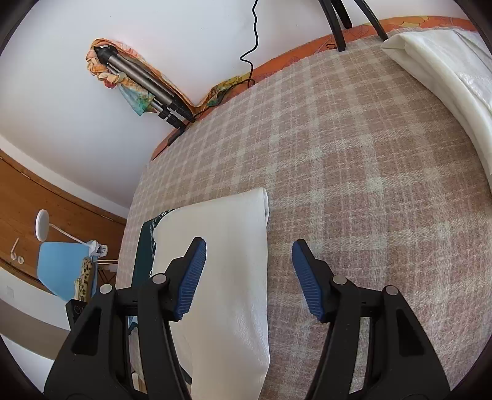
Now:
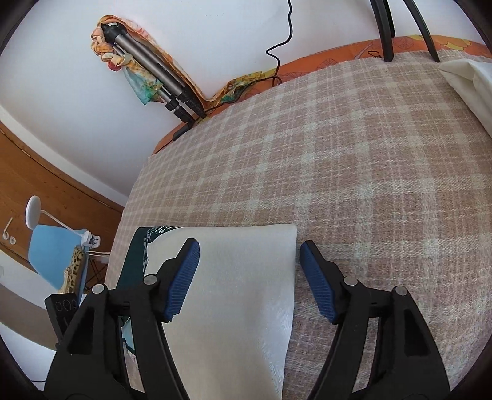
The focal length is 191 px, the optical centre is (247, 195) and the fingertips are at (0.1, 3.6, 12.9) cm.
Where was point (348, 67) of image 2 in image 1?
[307, 62]
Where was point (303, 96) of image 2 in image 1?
[271, 92]
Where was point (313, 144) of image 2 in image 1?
[278, 128]
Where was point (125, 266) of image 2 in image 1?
[136, 263]
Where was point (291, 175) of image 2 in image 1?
[262, 153]
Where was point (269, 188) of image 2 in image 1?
[247, 165]
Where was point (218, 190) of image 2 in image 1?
[209, 176]
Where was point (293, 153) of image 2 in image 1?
[263, 137]
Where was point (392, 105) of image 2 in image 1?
[339, 86]
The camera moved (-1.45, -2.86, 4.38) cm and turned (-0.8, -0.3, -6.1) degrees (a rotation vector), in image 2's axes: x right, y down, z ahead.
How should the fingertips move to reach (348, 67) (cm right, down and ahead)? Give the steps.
Match in image 1: (307, 62)
Lens distortion: too large to triangulate
Estimated depth ≈ 16.6 cm
Right of the camera ≈ 12.1 cm
Down from the camera ≈ -15.2 cm
From the fingertips = (right, down, depth) − fingertips = (12.1, -15.2, 16.6) − (0.1, 3.6, 12.9) = (12.0, -18.8, 3.7) cm
Between the fingers? no
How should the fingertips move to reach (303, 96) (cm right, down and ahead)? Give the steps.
Match in image 1: (271, 92)
Lens distortion: too large to triangulate
Estimated depth ≈ 19.1 cm
Right of the camera ≈ 6.4 cm
Down from the camera ≈ -11.3 cm
From the fingertips = (right, down, depth) − fingertips = (6.4, -11.3, 19.1) − (0.1, 3.6, 12.9) = (6.3, -14.9, 6.2) cm
Between the fingers? no
